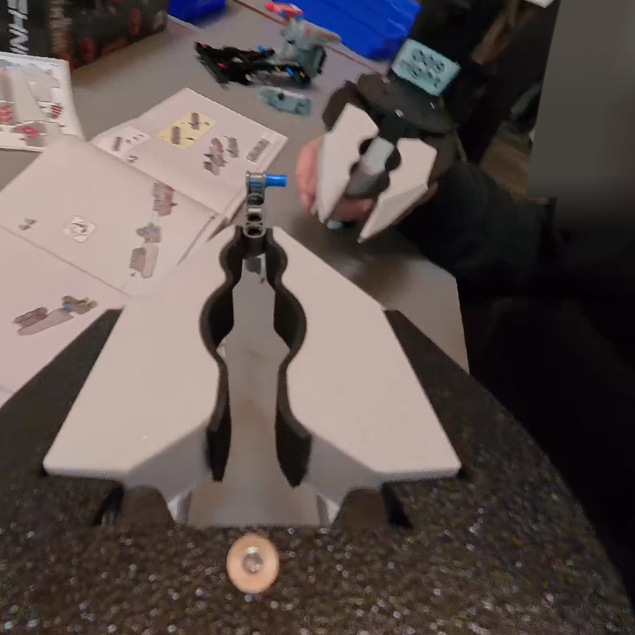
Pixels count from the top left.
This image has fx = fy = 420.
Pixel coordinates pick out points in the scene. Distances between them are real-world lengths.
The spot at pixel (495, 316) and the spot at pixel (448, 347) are ten centimetres apart.
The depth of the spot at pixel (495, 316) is forty-three centimetres.
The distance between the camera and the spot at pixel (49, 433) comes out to seven centimetres.
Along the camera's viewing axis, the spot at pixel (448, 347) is thirty-five centimetres out.
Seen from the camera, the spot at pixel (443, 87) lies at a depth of thirty-one centimetres.
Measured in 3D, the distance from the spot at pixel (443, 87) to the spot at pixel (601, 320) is twenty-one centimetres.
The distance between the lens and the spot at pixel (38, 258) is twenty-two centimetres.
